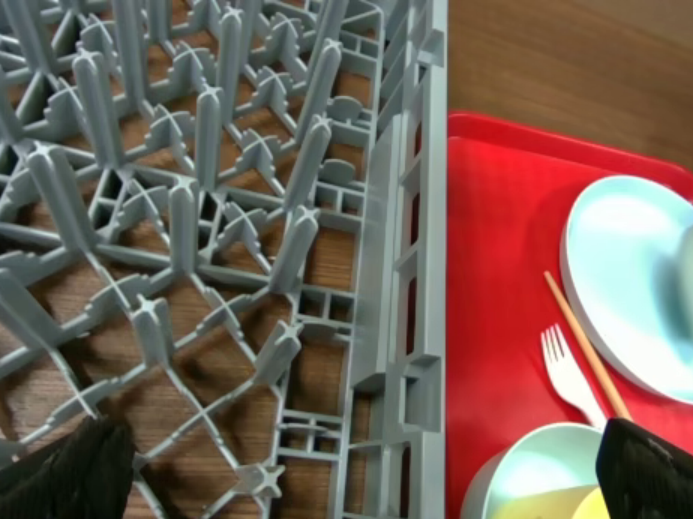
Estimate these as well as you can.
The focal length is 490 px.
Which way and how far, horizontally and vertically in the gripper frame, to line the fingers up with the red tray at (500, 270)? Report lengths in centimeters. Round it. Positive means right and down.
10, 8
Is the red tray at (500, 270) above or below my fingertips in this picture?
above
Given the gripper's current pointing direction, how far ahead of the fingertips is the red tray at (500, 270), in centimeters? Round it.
24
